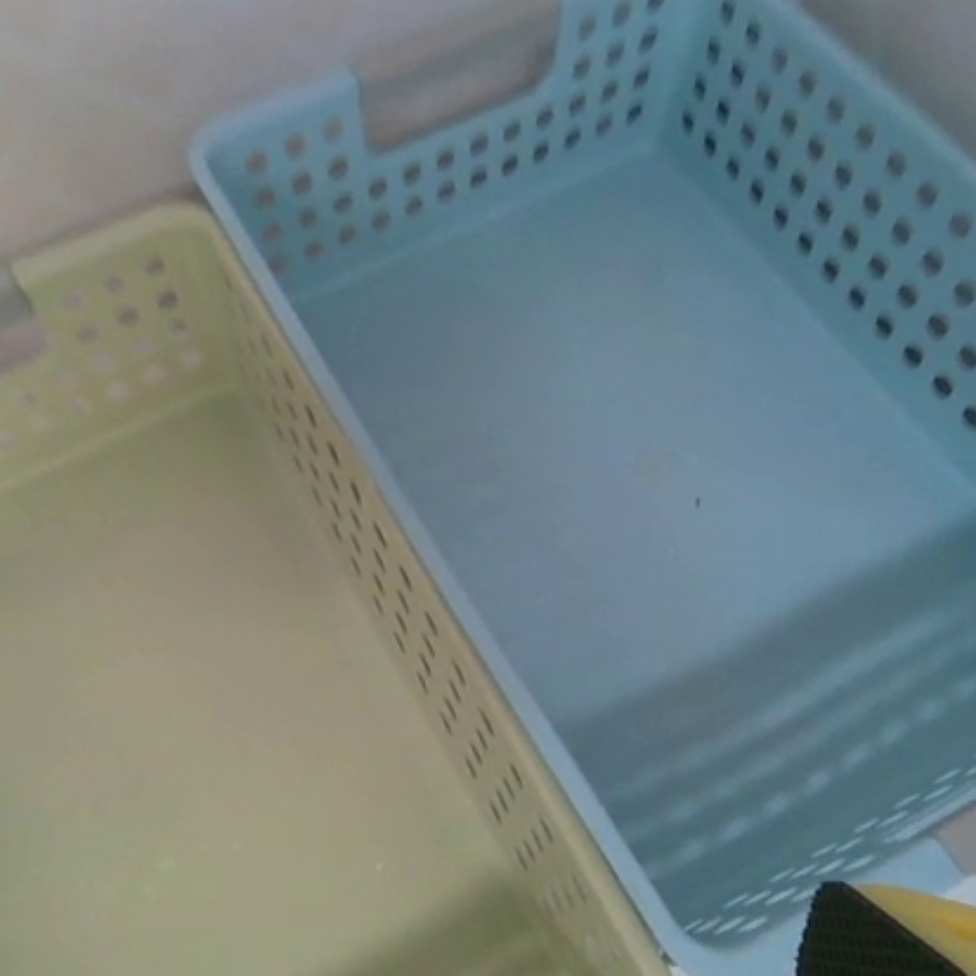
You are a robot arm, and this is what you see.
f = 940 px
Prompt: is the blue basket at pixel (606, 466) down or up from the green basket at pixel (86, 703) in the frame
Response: up

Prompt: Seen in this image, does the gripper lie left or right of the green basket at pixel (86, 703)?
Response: right

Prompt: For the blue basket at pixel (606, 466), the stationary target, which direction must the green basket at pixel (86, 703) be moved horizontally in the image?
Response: right

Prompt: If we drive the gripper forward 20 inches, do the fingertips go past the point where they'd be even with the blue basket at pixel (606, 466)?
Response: yes

